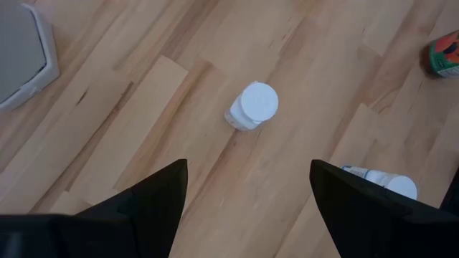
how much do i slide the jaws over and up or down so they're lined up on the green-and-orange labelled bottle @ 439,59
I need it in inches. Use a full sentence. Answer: The in-plane displacement between the gripper axis and the green-and-orange labelled bottle @ 439,59 amounts to 11.4 inches right and 1.5 inches up.
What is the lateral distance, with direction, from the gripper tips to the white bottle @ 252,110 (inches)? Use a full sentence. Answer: Compared with the fingertips, the white bottle @ 252,110 sits off to the side by 0.4 inches right.
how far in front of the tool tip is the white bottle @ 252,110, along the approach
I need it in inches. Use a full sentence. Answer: The white bottle @ 252,110 lies ahead of the gripper tips, along the gripper axis, by 5.0 inches.
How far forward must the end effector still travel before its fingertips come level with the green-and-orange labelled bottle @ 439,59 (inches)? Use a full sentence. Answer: Along the tool axis, the green-and-orange labelled bottle @ 439,59 sits beyond the tool tip by 9.9 inches.
